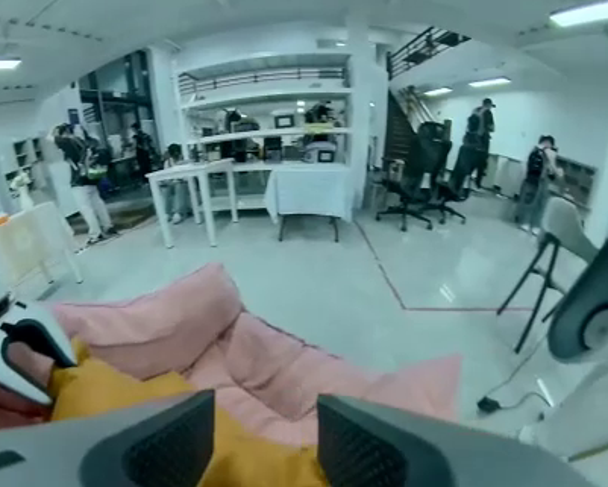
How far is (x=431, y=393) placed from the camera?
0.25 m

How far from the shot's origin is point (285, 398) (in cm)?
41.8

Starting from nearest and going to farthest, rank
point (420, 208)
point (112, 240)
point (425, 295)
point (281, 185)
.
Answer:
point (425, 295), point (281, 185), point (112, 240), point (420, 208)

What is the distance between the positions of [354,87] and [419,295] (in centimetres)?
232.6

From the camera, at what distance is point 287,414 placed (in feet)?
1.30

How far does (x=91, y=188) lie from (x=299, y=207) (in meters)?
2.66

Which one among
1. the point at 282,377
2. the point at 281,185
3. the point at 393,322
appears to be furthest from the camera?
the point at 281,185

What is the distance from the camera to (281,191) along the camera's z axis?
6.382ft

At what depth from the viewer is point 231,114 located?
2.63 metres

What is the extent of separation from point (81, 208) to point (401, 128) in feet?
21.48

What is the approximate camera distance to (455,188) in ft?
8.72

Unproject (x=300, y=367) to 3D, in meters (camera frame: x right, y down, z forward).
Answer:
(-0.001, 0.282, 0.475)

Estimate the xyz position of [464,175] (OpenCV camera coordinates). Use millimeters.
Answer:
(1951, -873, 2594)

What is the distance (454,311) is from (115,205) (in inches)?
189.29

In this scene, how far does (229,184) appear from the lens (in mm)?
2494

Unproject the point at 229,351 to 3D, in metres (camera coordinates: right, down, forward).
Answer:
(-0.174, 0.256, 0.485)

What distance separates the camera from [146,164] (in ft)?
14.52

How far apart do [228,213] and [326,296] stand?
2089 millimetres

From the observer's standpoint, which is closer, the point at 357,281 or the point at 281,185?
the point at 357,281

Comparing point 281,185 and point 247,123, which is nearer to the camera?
point 281,185

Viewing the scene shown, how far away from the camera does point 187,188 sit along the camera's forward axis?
2.96 meters

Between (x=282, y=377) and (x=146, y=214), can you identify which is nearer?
(x=282, y=377)

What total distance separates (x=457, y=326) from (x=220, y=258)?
1.77m
